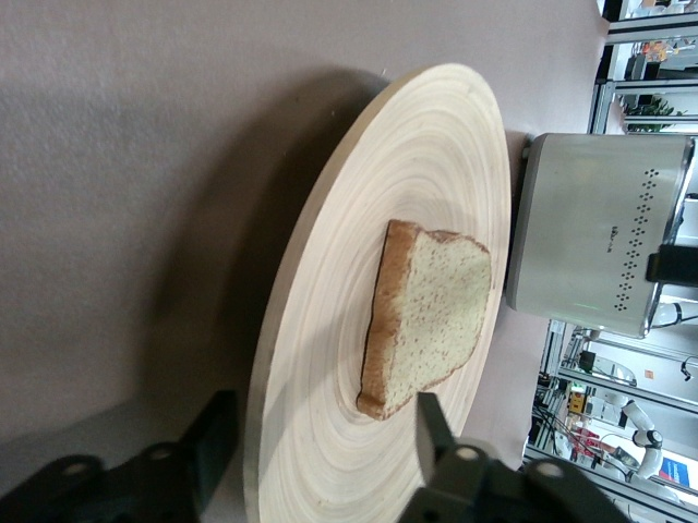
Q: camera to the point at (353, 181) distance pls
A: 16.5 centimetres
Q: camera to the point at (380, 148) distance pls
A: 17.9 centimetres
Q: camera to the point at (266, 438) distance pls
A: 14.1 centimetres
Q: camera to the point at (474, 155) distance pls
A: 28.0 centimetres
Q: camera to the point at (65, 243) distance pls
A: 11.5 centimetres
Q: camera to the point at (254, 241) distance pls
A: 17.4 centimetres
